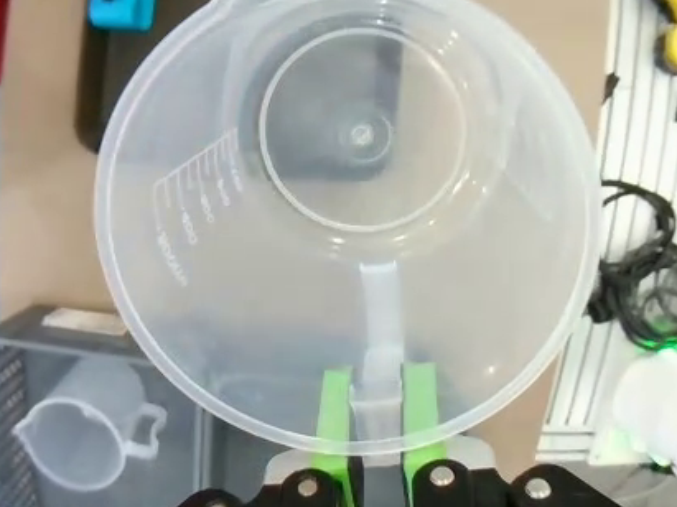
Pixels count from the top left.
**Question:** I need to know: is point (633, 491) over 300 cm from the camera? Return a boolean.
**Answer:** False

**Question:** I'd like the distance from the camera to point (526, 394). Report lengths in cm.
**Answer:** Its depth is about 62.0 cm.

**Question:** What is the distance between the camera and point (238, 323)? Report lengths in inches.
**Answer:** The camera is 5.5 in from point (238, 323).

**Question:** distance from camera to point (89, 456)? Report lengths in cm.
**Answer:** About 51.3 cm from the camera.

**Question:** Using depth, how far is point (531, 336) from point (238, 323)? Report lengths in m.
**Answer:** Approximately 0.067 m.

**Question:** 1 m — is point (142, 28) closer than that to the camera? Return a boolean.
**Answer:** True

